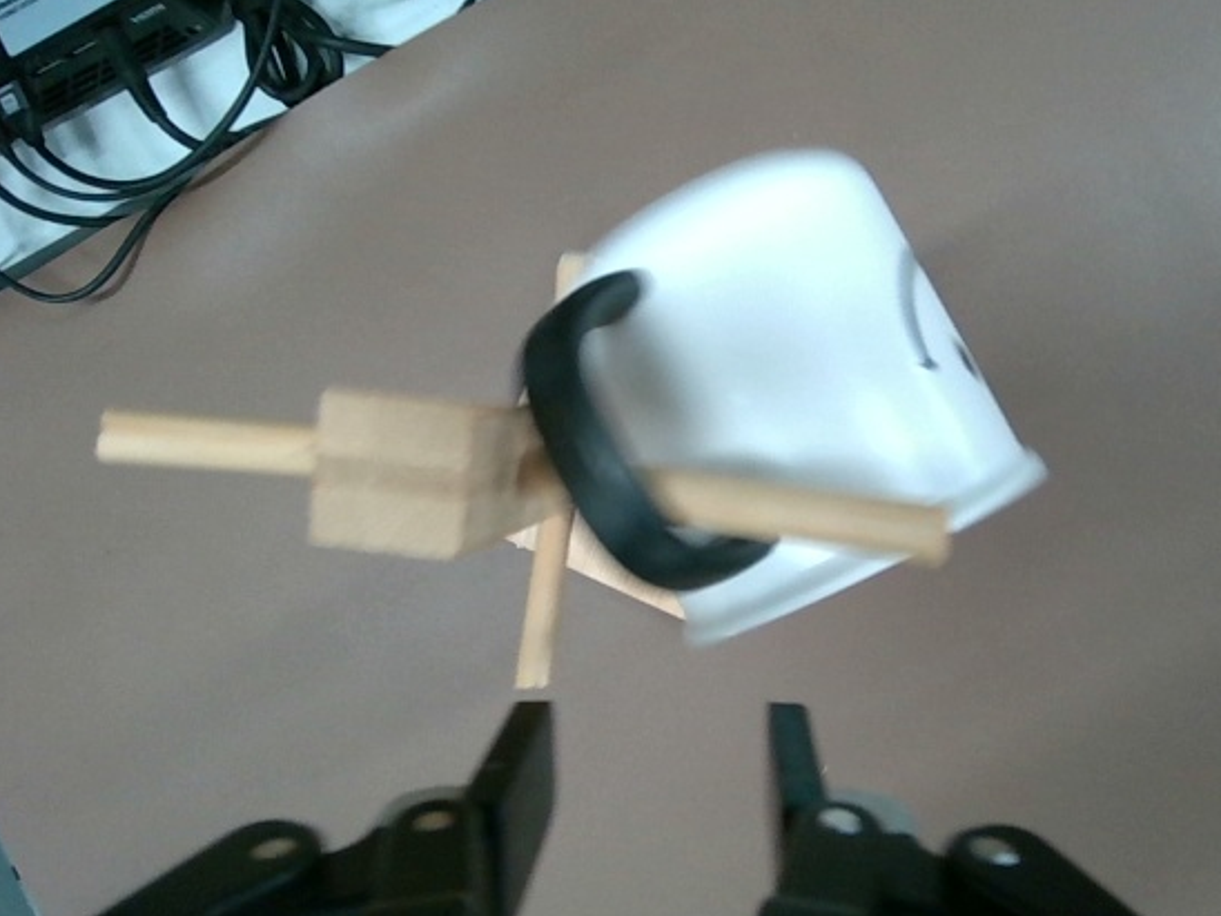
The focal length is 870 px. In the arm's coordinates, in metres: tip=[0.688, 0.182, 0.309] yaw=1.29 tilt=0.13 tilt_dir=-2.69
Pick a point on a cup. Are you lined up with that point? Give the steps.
Cup: pixel (803, 388)
Spot straight below the gripper: (745, 572)
Offset right in the picture ≈ 0.029 m
Offset up in the picture ≈ 0.075 m
Picture right, in the arm's axes = (cos(yaw), sin(yaw)) = (cos(1.29), sin(1.29)) = (0.277, 0.961)
Picture up, in the arm's axes = (-sin(yaw), cos(yaw)) = (-0.961, 0.277)
Move = offset right × picture right + offset up × picture up = 0.029 × (0.277, 0.961) + 0.075 × (-0.961, 0.277) = (-0.064, 0.049) m
Goal = tip + move = (0.688, 0.182) + (-0.064, 0.049) = (0.624, 0.231) m
Length of the move = √((-0.064)² + 0.049²) = 0.081 m
Lined up (within 0.02 m)? 0.081 ≥ 0.02, so no
